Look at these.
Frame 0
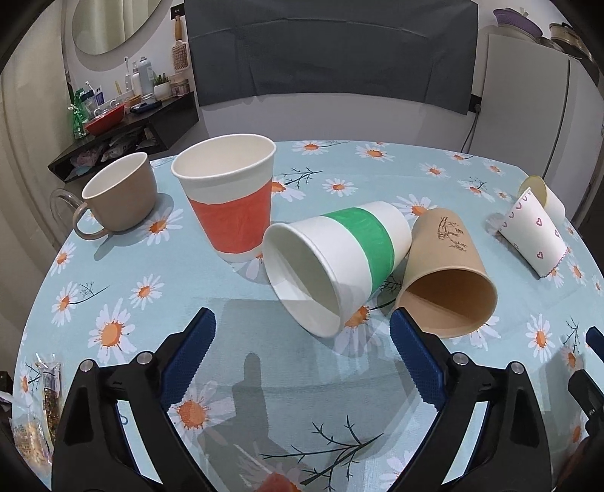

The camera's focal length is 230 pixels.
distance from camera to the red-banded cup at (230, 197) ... 14.3 centimetres
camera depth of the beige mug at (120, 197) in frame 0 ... 19.3 centimetres
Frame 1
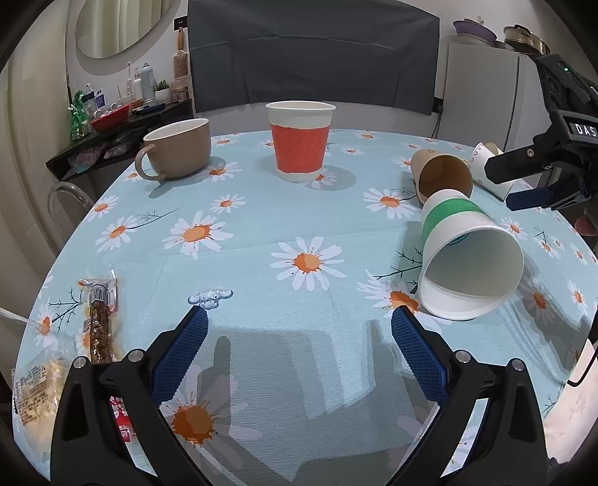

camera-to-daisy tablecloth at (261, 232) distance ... 19.7 centimetres
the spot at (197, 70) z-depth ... 69.1 centimetres
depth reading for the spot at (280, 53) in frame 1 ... 70.1 centimetres
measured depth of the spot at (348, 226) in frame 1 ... 20.5 centimetres
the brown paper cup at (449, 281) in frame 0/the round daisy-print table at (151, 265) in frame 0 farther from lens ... the round daisy-print table
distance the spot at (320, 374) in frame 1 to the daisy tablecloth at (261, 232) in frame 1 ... 12.6 centimetres
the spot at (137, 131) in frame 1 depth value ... 62.0 centimetres
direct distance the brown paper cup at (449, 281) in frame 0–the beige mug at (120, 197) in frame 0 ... 33.2 centimetres
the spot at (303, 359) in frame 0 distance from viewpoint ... 13.9 centimetres
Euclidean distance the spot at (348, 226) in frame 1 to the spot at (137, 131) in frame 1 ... 85.9 centimetres
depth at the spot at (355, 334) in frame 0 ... 15.0 centimetres
